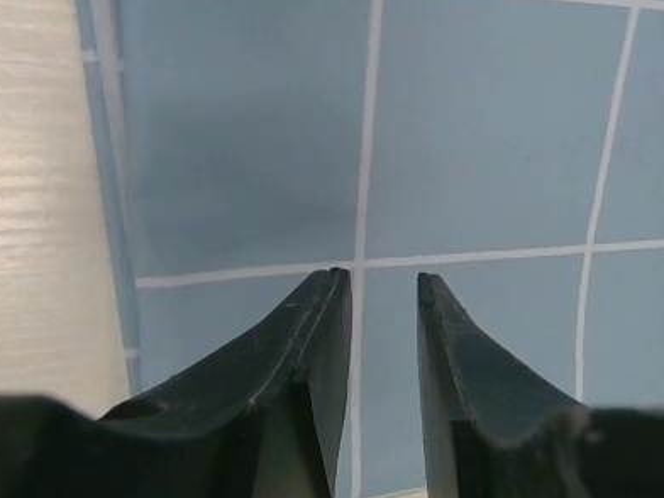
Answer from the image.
measured depth of point (393, 156) (inches) ... 7.6
measured depth of point (532, 476) (inches) ... 1.4
measured depth of point (36, 217) (inches) ... 7.0
measured depth of point (380, 322) (inches) ... 8.5
measured depth of point (346, 298) (inches) ... 5.9
